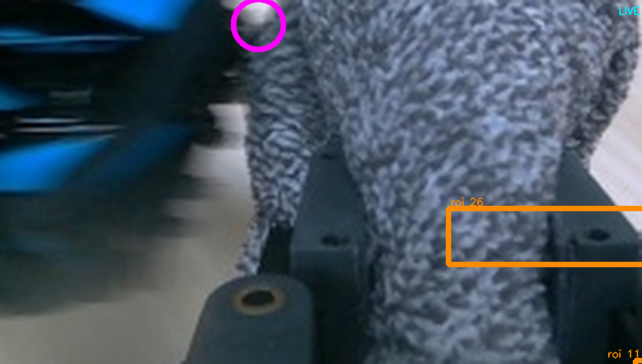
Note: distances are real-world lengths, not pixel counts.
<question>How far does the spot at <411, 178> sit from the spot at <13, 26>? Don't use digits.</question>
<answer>Nine centimetres</answer>
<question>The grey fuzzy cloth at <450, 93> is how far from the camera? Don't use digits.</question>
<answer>Eight centimetres</answer>
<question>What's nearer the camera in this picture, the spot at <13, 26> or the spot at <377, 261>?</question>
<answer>The spot at <377, 261></answer>
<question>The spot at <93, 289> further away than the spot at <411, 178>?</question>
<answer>Yes</answer>
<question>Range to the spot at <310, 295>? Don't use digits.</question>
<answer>Seven centimetres</answer>
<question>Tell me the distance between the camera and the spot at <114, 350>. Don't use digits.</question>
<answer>Eighteen centimetres</answer>
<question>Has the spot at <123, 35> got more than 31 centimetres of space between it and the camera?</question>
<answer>No</answer>
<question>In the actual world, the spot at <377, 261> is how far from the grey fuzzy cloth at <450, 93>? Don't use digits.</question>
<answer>Two centimetres</answer>
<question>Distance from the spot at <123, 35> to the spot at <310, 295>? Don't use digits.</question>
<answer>Seven centimetres</answer>
